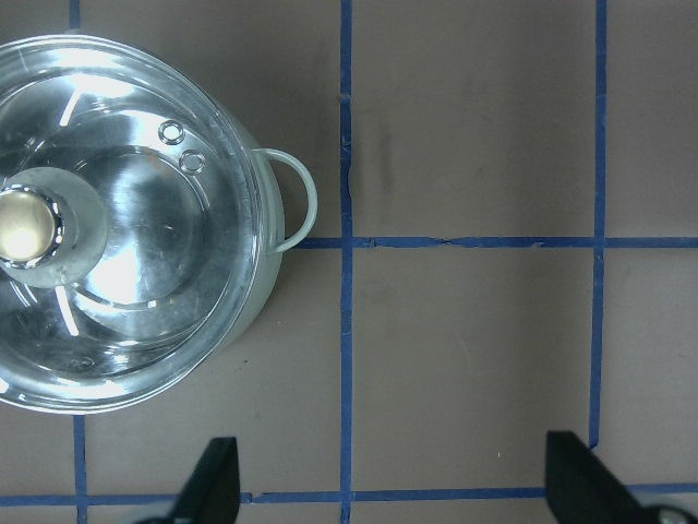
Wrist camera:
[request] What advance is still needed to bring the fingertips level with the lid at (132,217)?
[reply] The forward offset of the lid at (132,217) from the gripper's fingertips along the tool axis is 249 millimeters.
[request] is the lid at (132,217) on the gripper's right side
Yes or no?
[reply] No
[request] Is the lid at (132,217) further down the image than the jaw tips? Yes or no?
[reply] No.
